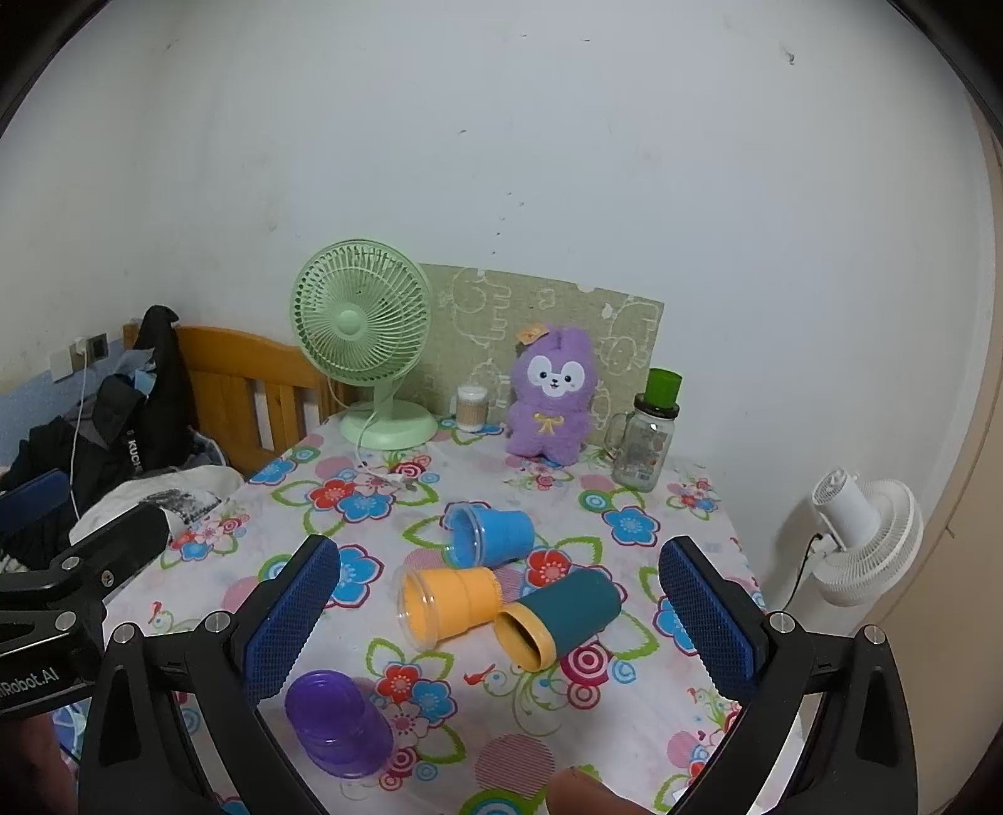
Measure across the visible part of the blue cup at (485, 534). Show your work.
True size ≈ 9.4 cm
Endpoints: (450, 535), (535, 533)
Apparent size = sqrt((535 - 450)^2 + (535 - 533)^2) = 85 px
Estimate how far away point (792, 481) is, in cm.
66.2
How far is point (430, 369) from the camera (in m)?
0.720
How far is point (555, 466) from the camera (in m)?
0.623
